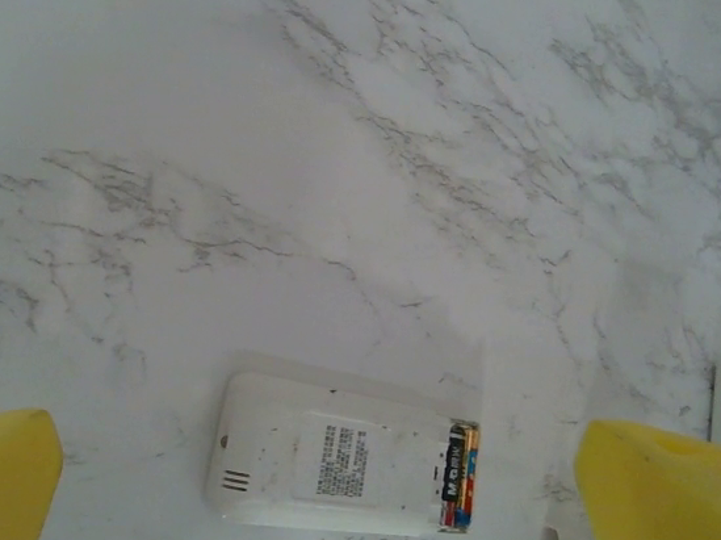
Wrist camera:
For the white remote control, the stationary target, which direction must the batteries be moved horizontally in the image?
left

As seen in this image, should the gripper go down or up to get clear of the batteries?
up

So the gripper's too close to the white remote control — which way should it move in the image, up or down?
up

